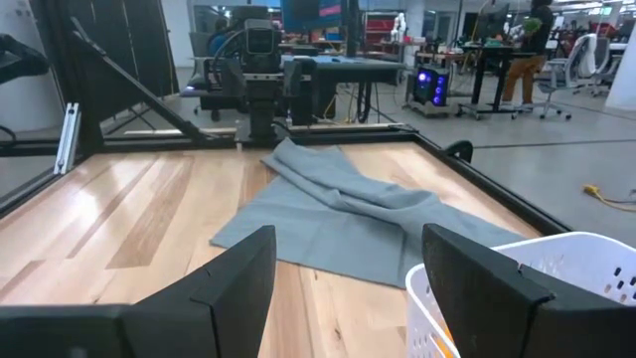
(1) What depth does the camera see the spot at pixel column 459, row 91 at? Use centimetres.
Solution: 537.6 centimetres.
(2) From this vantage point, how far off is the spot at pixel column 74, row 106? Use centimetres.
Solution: 63.4 centimetres.
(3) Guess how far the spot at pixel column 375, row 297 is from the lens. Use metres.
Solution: 0.316 metres.
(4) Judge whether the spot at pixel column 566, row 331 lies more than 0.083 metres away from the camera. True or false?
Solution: False.
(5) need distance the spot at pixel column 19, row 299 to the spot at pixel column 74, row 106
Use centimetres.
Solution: 46.3 centimetres.
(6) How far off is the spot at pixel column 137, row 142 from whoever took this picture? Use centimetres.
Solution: 70.8 centimetres.
